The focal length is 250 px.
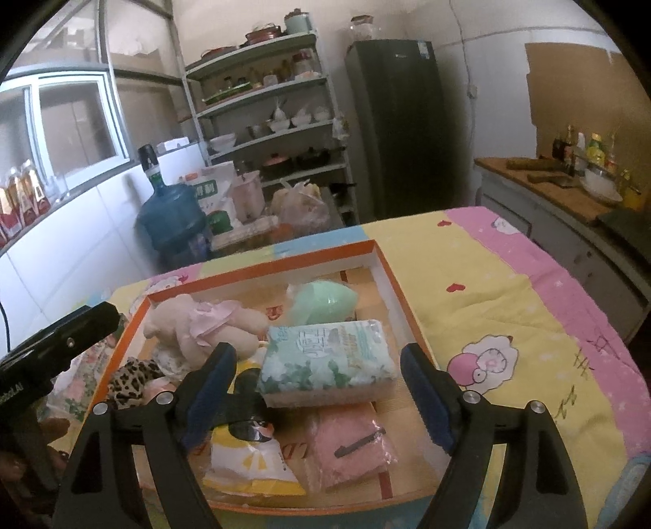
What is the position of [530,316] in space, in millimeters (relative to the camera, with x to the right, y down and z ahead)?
(185, 33, 161)

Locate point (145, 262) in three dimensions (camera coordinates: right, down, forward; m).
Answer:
(-0.705, -0.066, 0.834)

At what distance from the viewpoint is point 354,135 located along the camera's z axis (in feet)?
5.808

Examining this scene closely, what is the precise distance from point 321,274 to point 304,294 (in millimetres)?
81

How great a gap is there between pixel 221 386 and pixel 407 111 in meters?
1.787

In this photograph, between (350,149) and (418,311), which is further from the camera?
(350,149)

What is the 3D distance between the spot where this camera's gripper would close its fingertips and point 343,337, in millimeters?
20

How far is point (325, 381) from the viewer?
0.122 metres

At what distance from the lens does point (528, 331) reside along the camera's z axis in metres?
0.152

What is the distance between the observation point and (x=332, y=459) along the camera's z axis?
0.110m

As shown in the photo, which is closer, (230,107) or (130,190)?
(130,190)

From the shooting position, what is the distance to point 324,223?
3.200 ft

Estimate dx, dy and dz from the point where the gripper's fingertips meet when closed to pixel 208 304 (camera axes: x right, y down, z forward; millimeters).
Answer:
(-89, -16, 54)

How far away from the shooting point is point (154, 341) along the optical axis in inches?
9.72

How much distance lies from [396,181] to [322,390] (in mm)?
1751

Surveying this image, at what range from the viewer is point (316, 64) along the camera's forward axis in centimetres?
143.8

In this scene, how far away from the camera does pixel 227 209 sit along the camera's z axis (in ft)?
3.903

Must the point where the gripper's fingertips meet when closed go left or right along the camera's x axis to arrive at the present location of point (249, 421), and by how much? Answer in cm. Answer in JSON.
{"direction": "left", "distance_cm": 4.2}

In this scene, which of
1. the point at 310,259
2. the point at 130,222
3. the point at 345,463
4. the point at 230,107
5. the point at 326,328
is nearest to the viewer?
the point at 345,463

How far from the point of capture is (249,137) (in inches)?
65.61

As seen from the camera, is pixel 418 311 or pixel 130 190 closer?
pixel 418 311

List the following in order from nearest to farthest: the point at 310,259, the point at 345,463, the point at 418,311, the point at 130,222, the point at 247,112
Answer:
1. the point at 345,463
2. the point at 418,311
3. the point at 310,259
4. the point at 130,222
5. the point at 247,112

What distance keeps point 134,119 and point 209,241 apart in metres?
1.050

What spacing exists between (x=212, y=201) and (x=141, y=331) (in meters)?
1.043

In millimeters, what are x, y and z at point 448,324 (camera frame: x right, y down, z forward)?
(105, 38, 186)

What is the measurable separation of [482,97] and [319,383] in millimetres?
1847

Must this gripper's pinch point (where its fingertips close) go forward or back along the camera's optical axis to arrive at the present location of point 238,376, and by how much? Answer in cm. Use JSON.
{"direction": "forward", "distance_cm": 2.0}
